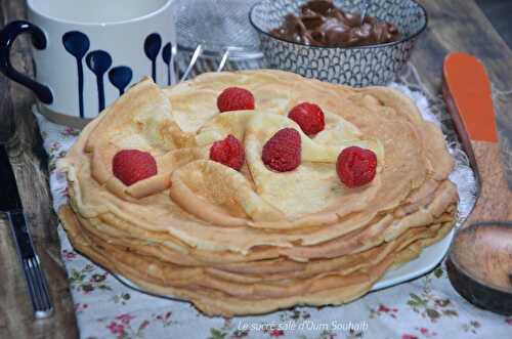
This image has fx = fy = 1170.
How far would I have to move to get from the white plate seen at <388, 280> to the crepe seen at <256, 203> in a straight line? -> around 9.3 cm
Please, the length of the crepe seen at <256, 203>? -> around 23.5 cm
